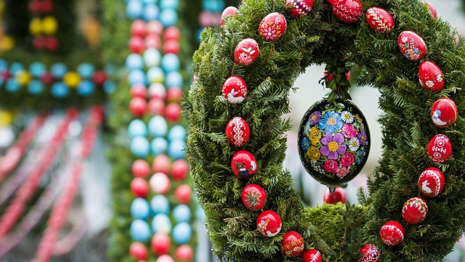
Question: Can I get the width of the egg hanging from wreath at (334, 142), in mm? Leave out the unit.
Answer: 128

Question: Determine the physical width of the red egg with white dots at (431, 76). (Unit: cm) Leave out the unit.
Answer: 4.2

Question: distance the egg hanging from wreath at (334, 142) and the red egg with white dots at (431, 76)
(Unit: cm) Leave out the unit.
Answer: 20.3

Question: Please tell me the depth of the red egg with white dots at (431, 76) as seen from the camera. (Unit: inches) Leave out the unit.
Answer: 52.5

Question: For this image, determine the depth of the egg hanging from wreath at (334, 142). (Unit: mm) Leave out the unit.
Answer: 1408

